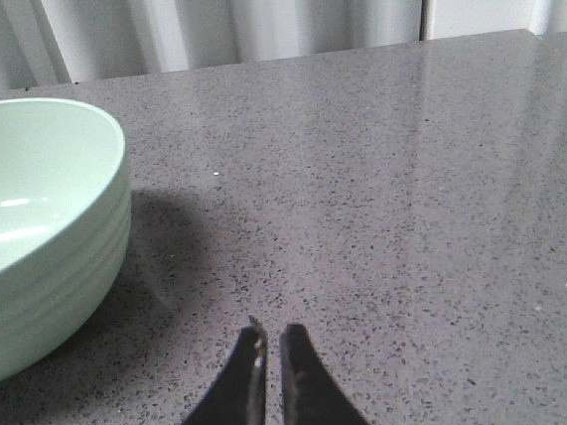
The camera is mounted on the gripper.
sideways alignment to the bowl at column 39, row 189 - 6.1 in left
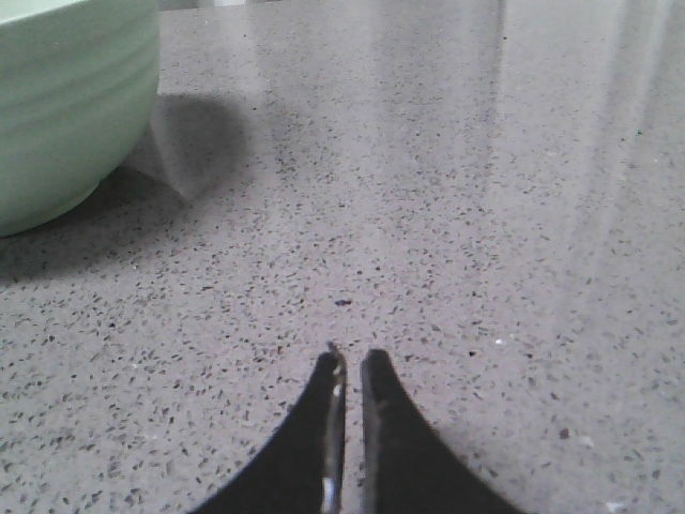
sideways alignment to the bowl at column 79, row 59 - 3.8 in left
